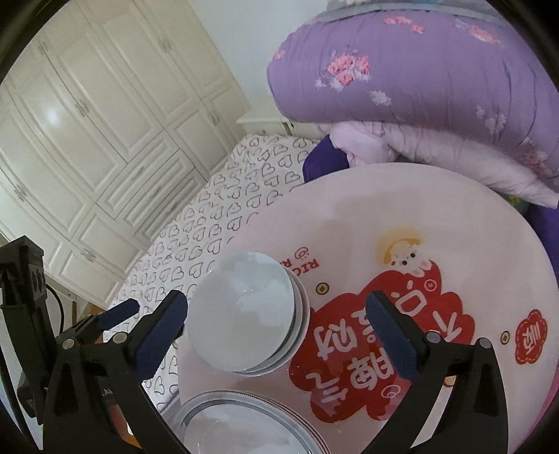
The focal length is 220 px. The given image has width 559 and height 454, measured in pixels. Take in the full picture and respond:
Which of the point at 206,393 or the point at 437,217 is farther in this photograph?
the point at 437,217

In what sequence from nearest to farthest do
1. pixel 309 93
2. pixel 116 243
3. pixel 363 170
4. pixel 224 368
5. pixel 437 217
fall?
1. pixel 224 368
2. pixel 437 217
3. pixel 363 170
4. pixel 309 93
5. pixel 116 243

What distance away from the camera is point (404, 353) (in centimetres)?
6.1

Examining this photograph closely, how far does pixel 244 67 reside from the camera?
52.89 inches

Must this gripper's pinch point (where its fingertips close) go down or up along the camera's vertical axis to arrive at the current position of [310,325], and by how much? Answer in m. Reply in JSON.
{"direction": "down", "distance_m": 0.076}

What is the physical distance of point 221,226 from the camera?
1095 millimetres

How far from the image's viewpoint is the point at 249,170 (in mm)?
1280

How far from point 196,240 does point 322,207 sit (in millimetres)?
936

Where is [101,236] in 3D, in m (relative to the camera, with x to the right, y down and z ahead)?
(-1.383, 0.044, 1.298)

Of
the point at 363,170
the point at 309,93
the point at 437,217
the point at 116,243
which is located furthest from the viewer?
the point at 116,243

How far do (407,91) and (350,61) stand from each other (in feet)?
0.500

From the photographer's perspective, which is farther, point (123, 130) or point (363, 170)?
point (123, 130)

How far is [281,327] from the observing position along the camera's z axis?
0.166 metres

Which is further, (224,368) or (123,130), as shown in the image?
(123,130)

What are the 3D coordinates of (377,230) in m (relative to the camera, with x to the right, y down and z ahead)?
(0.139, 0.000, 0.272)

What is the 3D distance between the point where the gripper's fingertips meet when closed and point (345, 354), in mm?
143

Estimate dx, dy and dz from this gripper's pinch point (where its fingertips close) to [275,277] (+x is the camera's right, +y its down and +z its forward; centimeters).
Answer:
(-0.1, 0.6, 6.2)

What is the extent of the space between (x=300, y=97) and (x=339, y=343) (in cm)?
59.6

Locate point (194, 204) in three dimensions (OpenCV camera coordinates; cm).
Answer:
(-54.2, -17.7, 136.3)

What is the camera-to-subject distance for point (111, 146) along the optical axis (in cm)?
115.1

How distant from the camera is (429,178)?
0.274m

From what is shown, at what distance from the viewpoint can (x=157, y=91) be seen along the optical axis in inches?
47.30

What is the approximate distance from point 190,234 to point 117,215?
78.3cm

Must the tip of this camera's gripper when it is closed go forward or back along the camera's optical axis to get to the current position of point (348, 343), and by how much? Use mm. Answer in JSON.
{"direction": "forward", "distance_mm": 76}

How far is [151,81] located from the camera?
113.7 cm

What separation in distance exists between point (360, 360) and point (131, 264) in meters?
1.913

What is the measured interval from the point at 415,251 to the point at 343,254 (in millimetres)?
98
